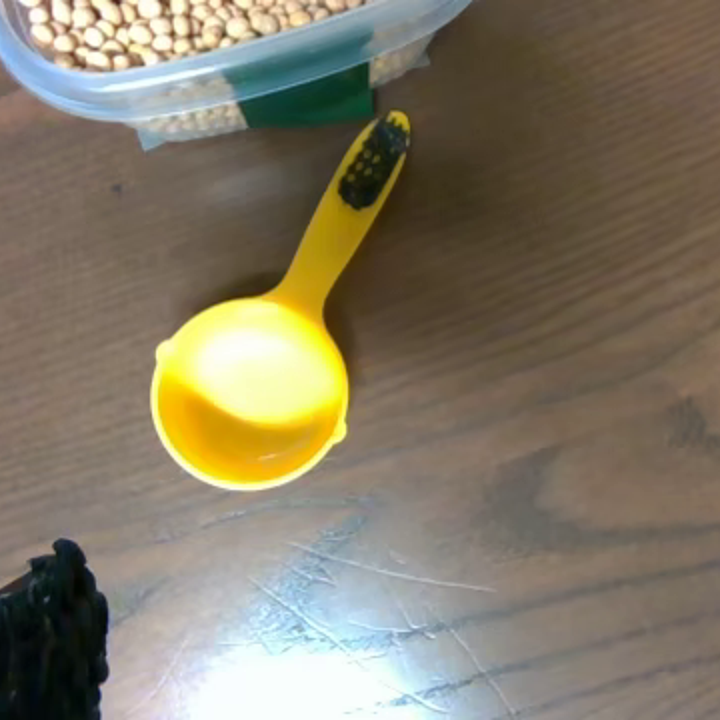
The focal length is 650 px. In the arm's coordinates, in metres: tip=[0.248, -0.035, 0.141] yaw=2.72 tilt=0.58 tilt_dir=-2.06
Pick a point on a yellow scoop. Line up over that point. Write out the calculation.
Yellow scoop: at (249, 377)
Where the gripper would land: (383, 508)
Offset right in the image ~ -0.047 m
Offset up in the image ~ 0.047 m
Image right, in the arm's axes = (cos(yaw), sin(yaw)) = (cos(2.72), sin(2.72)) = (-0.912, 0.409)
Image up, in the arm's axes = (-sin(yaw), cos(yaw)) = (-0.409, -0.912)
Move = offset right * image right + offset up * image up = -0.047 * (-0.912, 0.409) + 0.047 * (-0.409, -0.912) = (0.024, -0.062) m
New position = tip + move = (0.248, -0.035) + (0.024, -0.062) = (0.272, -0.097) m
Distance to move = sqrt(0.024**2 + (-0.062)**2) = 0.066 m
Lined up before the move (within 0.02 m)? 0.066 >= 0.02, so no
